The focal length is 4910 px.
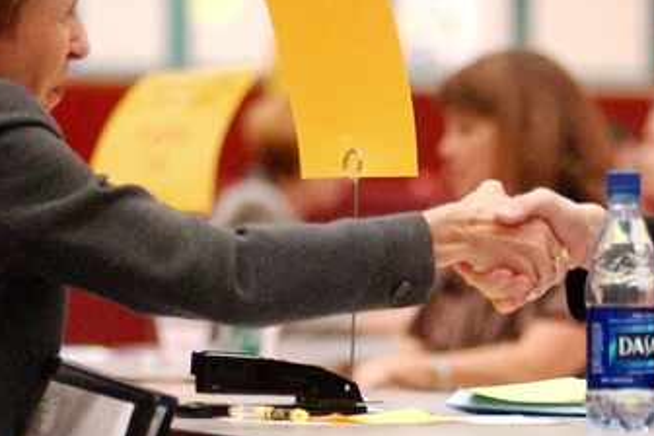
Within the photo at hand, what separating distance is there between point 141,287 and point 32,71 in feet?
1.06

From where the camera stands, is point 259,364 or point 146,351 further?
point 146,351

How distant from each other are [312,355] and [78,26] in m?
5.09

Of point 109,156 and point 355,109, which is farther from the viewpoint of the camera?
point 109,156

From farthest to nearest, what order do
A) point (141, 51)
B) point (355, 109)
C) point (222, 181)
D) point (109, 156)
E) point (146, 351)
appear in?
point (141, 51) > point (222, 181) > point (146, 351) > point (109, 156) > point (355, 109)

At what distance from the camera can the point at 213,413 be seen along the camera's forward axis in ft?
14.7

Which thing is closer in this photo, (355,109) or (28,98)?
(28,98)

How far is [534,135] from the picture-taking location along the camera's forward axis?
7989 millimetres

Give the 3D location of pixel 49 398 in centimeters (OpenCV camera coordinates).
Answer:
(-23, 15, 408)

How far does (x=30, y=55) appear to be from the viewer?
4.16 meters

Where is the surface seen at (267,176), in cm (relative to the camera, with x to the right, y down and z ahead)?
(-14, -10, 1162)

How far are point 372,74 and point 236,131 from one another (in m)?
14.3

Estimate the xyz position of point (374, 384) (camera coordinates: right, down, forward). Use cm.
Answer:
(7, 26, 768)

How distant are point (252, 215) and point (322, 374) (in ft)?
19.7

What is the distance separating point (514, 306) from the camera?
200 inches

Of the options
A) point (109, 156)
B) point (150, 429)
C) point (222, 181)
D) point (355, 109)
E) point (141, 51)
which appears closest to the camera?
point (150, 429)

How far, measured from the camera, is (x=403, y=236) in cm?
428

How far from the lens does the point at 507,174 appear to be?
799 centimetres

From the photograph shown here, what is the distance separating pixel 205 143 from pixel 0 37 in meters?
3.13

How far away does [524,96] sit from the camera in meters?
8.02

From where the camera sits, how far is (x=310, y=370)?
4.49 m

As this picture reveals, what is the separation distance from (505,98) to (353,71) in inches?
128

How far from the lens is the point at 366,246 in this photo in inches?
166
